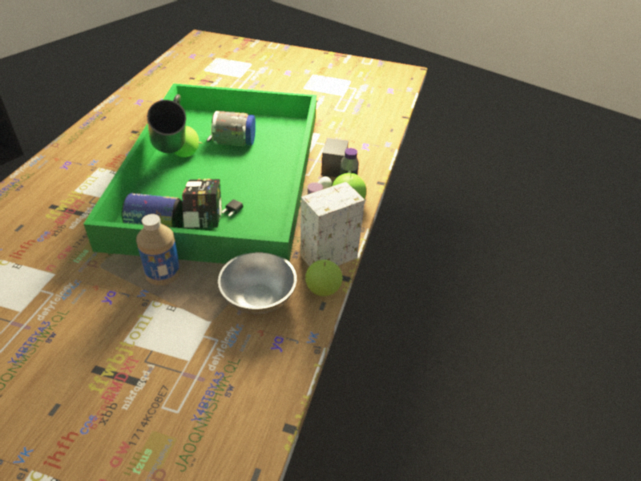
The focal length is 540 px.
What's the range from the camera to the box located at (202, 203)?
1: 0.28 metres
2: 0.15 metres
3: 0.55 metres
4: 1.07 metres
4
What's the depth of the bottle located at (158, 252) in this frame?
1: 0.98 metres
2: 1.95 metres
1
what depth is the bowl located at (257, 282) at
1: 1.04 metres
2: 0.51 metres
1
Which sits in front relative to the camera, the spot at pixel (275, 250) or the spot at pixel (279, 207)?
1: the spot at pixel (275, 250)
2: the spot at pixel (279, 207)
1
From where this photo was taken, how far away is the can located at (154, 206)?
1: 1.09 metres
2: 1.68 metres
1
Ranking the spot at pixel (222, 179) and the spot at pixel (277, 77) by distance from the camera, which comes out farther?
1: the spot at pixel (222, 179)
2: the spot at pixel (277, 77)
2
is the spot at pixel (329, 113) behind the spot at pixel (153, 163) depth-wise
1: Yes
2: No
1
